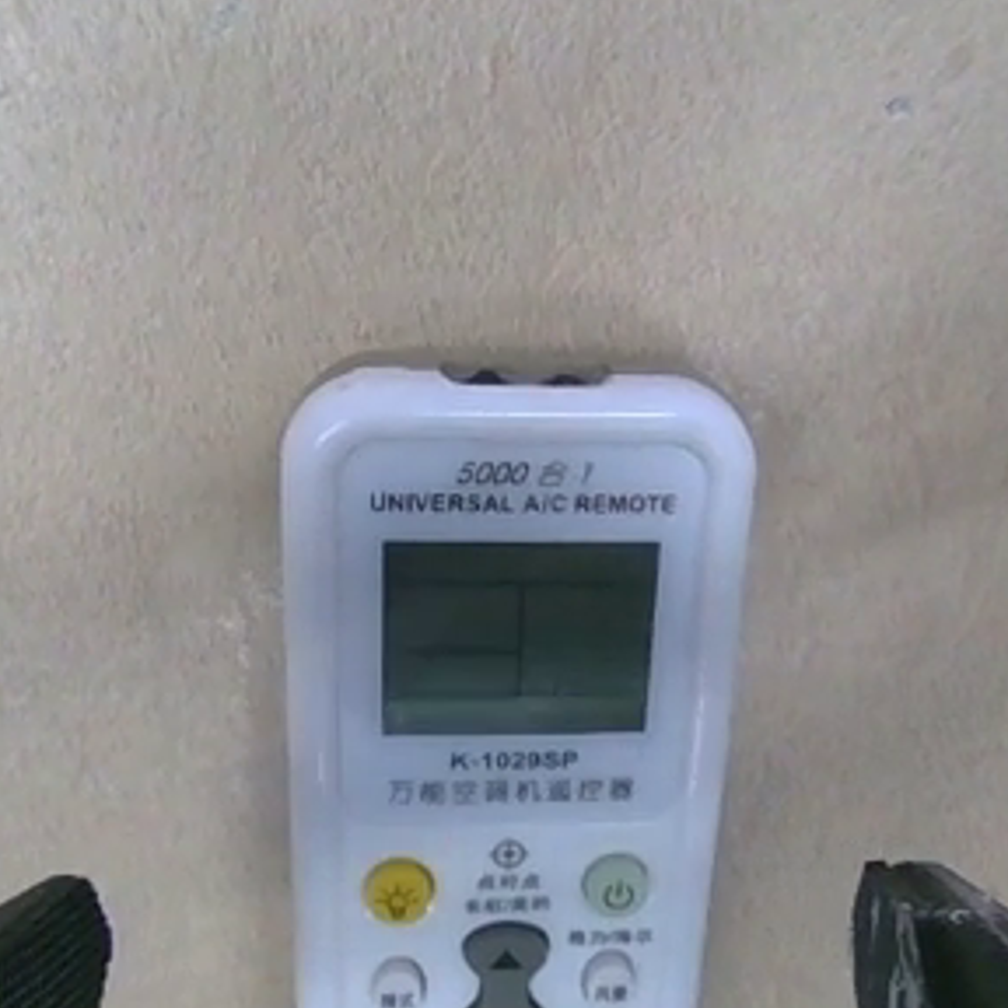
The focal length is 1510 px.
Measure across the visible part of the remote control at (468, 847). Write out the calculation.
Physical size ≈ 4.9 cm
Endpoints: (292, 847), (715, 847)
Size in the image = 715 − 292 = 423 px
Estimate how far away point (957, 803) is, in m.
0.205
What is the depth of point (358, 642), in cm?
15.8
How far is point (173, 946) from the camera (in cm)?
19.8
